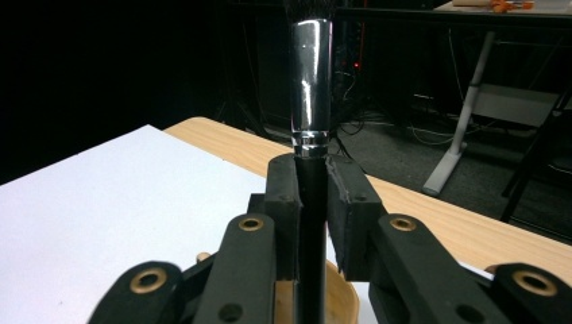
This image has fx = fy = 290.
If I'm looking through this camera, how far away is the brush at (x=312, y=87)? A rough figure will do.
approximately 3 inches
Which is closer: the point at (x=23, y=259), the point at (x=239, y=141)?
the point at (x=23, y=259)
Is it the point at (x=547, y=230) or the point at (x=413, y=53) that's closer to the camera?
the point at (x=547, y=230)
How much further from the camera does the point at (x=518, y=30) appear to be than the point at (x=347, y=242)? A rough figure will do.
approximately 27 inches
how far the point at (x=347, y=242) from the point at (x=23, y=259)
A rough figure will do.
approximately 14 inches
